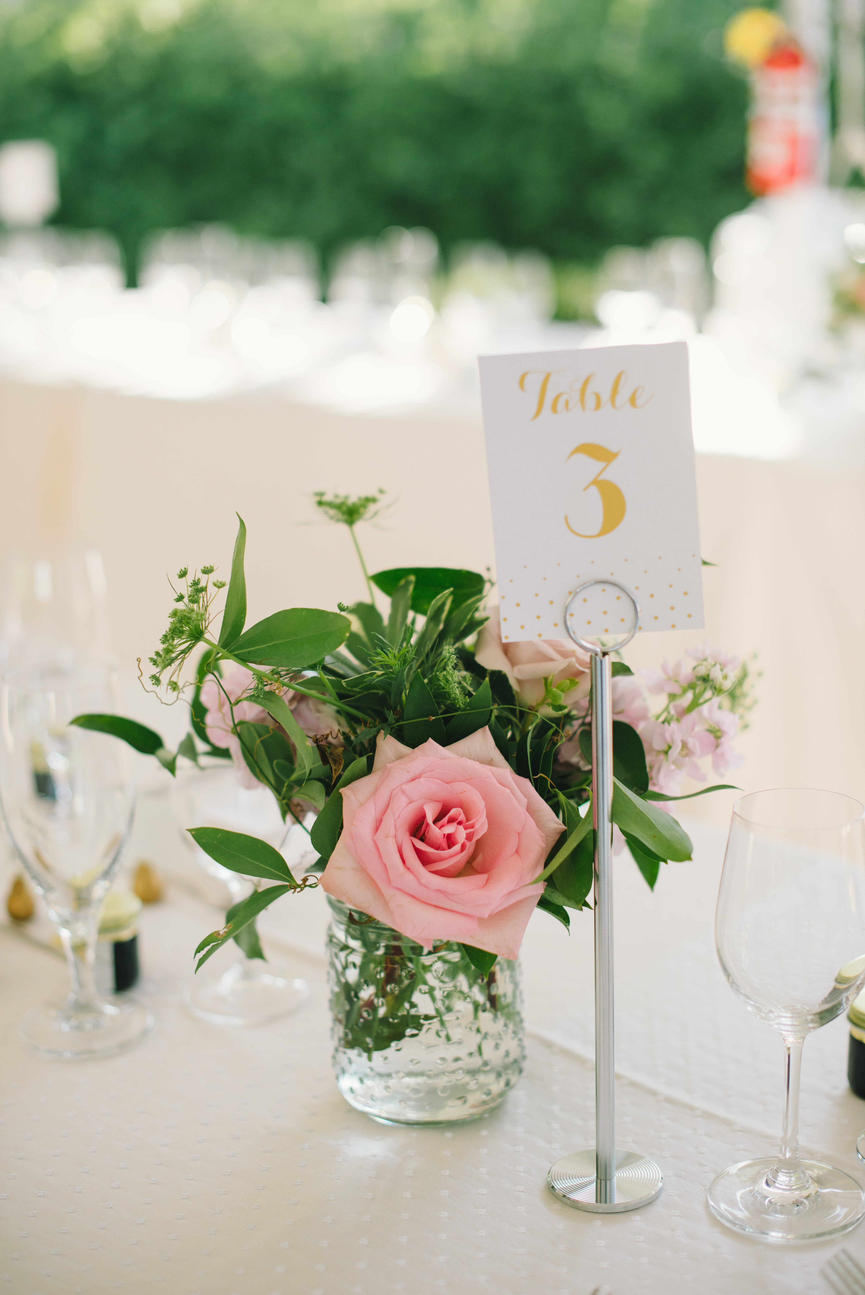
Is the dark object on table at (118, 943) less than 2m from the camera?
Yes
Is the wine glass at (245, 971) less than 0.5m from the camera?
No
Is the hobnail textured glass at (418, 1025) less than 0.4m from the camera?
No
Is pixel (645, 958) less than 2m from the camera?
Yes
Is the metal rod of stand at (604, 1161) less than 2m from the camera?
Yes
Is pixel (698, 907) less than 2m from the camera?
Yes
